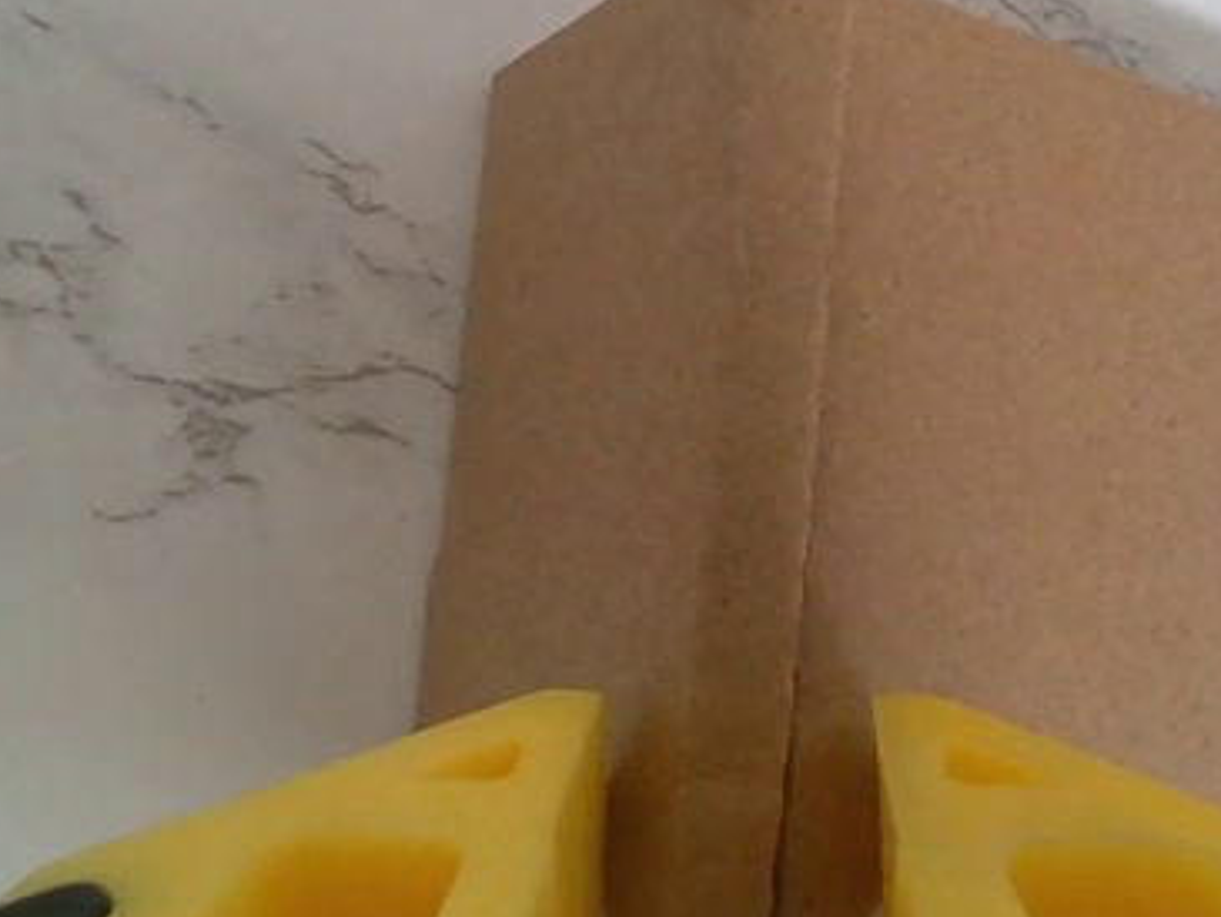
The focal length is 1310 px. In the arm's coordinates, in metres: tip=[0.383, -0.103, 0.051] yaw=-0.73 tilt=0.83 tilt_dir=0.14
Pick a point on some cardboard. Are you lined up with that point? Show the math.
Cardboard: at (911, 353)
Where the gripper would land if lowered straight down: (731, 764)
Error right in the picture ≈ 0.012 m
Error up in the picture ≈ 0.030 m
Picture right, in the arm's axes = (cos(yaw), sin(yaw)) = (cos(-0.73), sin(-0.73)) = (0.745, -0.667)
Picture up, in the arm's axes = (-sin(yaw), cos(yaw)) = (0.667, 0.745)
Move = error right × picture right + error up × picture up = 0.012 × (0.745, -0.667) + 0.030 × (0.667, 0.745) = (0.029, 0.014) m
Goal = tip + move = (0.383, -0.103) + (0.029, 0.014) = (0.412, -0.089) m
Length of the move = √(0.029² + 0.014²) = 0.032 m
Lined up (within 0.02 m)? 0.032 ≥ 0.02, so no
